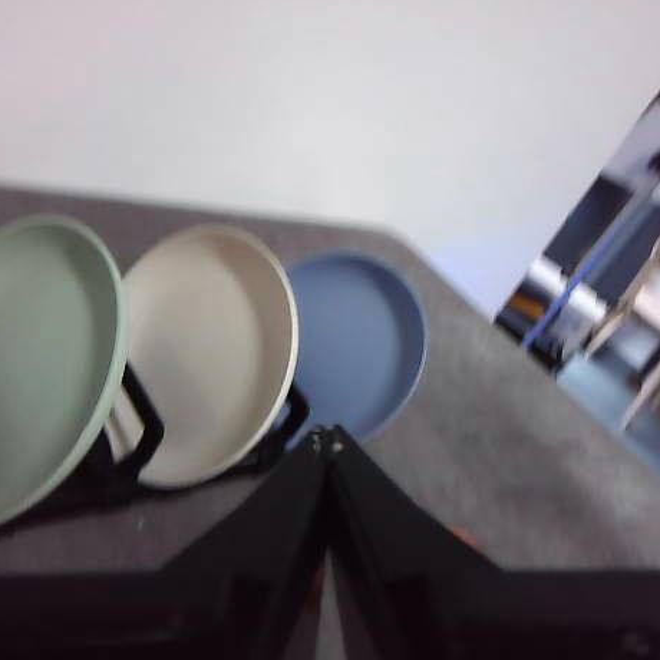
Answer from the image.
The off-center distance of the green plate at pixel <9, 368> from the gripper centerline is 21 centimetres to the left.
Only counting the approach direction, the green plate at pixel <9, 368> is forward of the fingertip plane by 28 centimetres.
